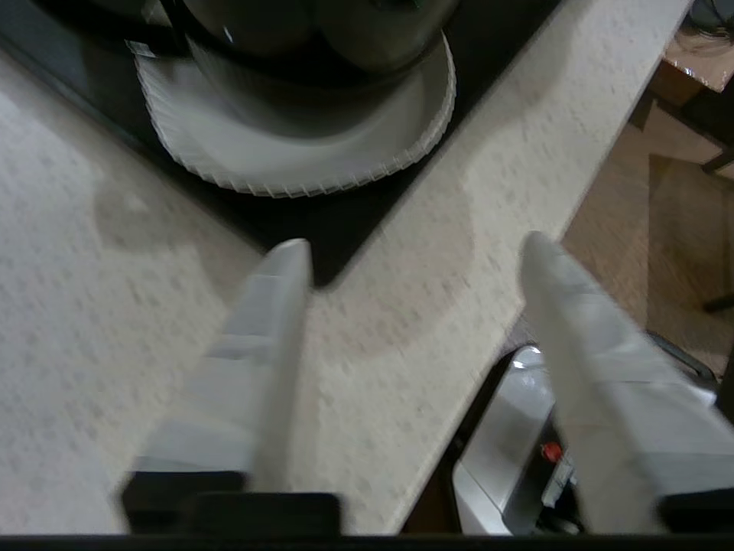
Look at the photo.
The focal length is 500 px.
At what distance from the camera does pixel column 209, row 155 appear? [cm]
16.5 cm

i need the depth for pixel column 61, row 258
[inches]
6.5 in

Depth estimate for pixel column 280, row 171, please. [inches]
6.5 in

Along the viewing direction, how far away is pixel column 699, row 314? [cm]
118.9 cm

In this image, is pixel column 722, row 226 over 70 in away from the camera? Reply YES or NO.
NO

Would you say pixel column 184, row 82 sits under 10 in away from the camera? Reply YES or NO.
YES

